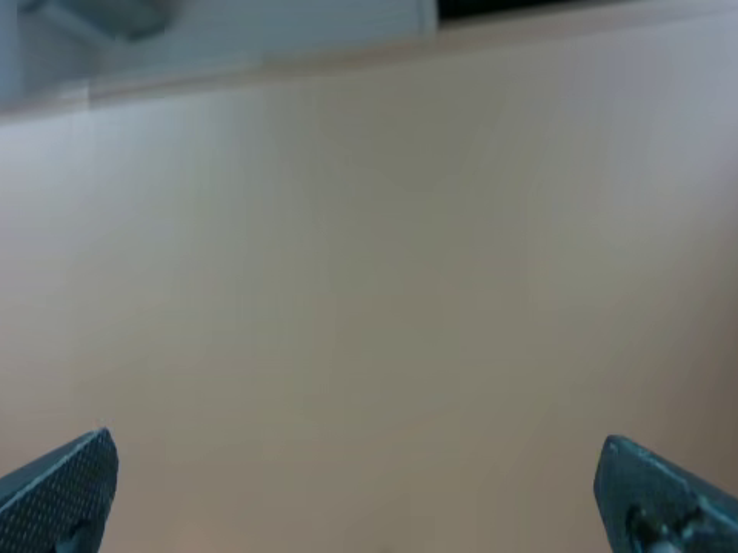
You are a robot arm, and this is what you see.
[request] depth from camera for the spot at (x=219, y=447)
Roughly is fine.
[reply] about 28 inches
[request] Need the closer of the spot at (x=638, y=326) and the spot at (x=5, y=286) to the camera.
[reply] the spot at (x=638, y=326)
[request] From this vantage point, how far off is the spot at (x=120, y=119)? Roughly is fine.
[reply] about 29 inches
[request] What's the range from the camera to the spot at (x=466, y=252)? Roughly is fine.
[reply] about 25 inches
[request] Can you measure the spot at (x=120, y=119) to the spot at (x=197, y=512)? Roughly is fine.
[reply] about 23 inches
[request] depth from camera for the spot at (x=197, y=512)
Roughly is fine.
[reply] about 29 inches
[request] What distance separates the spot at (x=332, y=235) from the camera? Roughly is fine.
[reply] about 26 inches
